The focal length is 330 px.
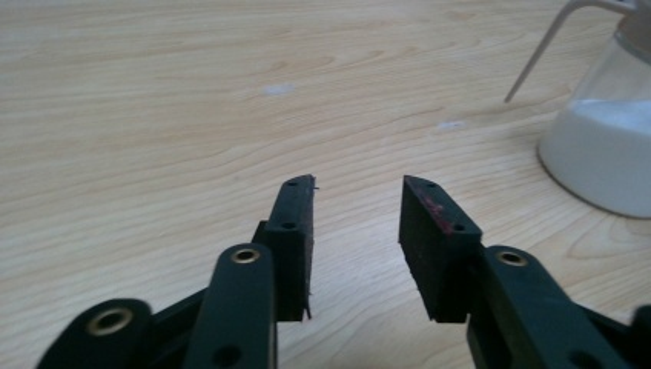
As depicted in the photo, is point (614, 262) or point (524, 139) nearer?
point (614, 262)

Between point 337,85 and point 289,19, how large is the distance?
13.2cm

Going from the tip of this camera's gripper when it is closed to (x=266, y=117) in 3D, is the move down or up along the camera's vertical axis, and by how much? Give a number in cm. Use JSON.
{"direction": "up", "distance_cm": 5.2}

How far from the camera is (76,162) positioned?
180 mm

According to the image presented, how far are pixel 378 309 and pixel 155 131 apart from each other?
0.540 feet

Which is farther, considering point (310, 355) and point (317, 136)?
point (317, 136)

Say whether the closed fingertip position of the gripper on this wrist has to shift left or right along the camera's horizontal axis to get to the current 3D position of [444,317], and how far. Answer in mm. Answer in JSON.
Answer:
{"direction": "right", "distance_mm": 19}

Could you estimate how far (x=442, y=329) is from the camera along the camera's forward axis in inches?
5.24

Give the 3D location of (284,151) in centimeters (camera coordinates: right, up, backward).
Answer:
(-2.5, 2.0, -20.0)

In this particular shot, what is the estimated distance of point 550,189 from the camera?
194 mm

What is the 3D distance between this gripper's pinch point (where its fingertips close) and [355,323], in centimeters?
5.1

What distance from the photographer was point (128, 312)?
0.184 ft

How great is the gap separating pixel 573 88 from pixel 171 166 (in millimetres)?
324

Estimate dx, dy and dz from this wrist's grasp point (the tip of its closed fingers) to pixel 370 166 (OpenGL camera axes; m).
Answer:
(0.017, 0.018, -0.083)

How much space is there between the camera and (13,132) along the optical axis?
0.630ft

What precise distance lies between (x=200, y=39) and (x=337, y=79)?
0.131 metres

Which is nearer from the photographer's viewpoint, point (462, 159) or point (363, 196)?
point (363, 196)

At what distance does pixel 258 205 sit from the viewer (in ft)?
0.557

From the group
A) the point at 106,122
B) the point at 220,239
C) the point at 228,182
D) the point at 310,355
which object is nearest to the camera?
the point at 310,355

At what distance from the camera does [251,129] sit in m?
0.211

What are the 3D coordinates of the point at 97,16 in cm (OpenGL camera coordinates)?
(-21.3, 15.7, -30.8)

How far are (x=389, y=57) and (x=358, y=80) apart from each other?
5.5 cm

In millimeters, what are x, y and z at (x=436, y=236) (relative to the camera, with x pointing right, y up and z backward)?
(26, -12, -77)

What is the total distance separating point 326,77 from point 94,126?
0.162 m

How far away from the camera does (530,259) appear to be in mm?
68

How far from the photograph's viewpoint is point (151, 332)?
0.186 ft

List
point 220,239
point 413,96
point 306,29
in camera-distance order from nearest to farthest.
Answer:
point 220,239, point 413,96, point 306,29
